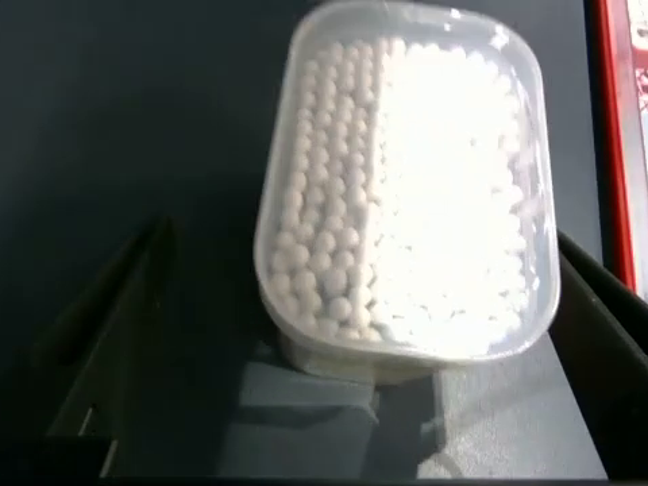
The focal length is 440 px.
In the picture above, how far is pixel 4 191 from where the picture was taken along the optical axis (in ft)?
0.599

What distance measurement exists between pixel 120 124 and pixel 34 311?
8.6 centimetres

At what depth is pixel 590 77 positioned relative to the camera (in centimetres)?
21.1

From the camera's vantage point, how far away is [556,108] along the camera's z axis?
19.8 cm

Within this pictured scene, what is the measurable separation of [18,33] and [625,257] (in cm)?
29.0

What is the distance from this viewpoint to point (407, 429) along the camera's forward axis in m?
0.152

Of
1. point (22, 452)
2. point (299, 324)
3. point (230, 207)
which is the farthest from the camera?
point (230, 207)

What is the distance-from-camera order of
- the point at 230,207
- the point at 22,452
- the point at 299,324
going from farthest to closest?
1. the point at 230,207
2. the point at 299,324
3. the point at 22,452

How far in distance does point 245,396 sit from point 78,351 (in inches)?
3.16

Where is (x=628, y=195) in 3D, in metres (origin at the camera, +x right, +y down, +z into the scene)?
(0.123, -0.019, 0.183)

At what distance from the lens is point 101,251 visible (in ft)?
0.569

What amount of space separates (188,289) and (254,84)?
0.099 metres

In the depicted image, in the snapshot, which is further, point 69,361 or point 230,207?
point 230,207

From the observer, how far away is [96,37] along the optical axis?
0.703 feet

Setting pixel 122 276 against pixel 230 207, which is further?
pixel 230 207

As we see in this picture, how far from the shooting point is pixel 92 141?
0.192m

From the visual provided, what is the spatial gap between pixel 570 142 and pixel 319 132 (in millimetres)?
142

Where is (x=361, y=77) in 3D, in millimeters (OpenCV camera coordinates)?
(8, -38, 103)

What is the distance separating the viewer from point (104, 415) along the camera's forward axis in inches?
3.30

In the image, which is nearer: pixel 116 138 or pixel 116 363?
pixel 116 363

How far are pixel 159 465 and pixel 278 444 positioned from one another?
40 mm

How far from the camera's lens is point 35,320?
0.536ft

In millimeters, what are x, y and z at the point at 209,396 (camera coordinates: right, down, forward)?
(-40, 54, 155)
